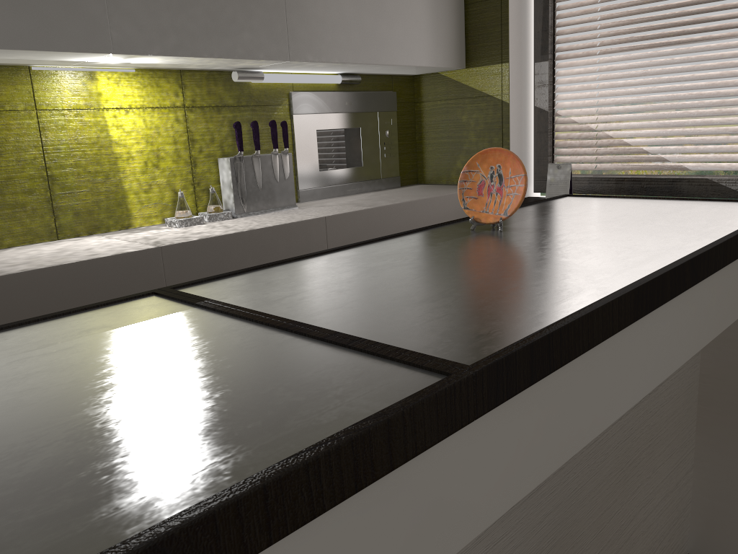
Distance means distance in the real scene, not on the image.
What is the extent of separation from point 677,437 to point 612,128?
57.9 inches

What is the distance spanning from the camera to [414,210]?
2651mm

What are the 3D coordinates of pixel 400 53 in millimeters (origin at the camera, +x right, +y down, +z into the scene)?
(131, -931, 2667)

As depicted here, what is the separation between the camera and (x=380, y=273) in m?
1.15

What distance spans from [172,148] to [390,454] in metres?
2.02

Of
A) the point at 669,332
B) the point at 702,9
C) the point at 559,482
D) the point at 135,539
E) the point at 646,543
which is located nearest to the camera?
the point at 135,539

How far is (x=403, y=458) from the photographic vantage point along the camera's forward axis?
1.92ft

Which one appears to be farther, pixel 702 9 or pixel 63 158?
pixel 702 9

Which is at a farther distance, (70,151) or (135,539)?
(70,151)

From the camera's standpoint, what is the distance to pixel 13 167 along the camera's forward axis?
6.47ft

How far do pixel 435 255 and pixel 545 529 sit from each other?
593 millimetres

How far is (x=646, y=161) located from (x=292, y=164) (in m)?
1.49

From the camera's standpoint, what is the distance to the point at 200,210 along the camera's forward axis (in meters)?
2.46

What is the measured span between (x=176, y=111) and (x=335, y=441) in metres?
2.07

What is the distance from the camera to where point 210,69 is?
7.84 feet

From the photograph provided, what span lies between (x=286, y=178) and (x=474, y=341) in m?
1.90

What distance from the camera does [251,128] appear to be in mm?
2579

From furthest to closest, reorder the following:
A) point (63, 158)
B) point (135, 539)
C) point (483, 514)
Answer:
point (63, 158) > point (483, 514) > point (135, 539)

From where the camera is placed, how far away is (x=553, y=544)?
1.32 m

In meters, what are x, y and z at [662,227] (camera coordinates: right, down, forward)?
(0.66, -0.11, 1.43)

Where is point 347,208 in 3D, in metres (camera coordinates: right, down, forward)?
(-0.09, -0.26, 2.48)

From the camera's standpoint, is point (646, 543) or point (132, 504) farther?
point (646, 543)

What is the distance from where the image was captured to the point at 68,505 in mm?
463
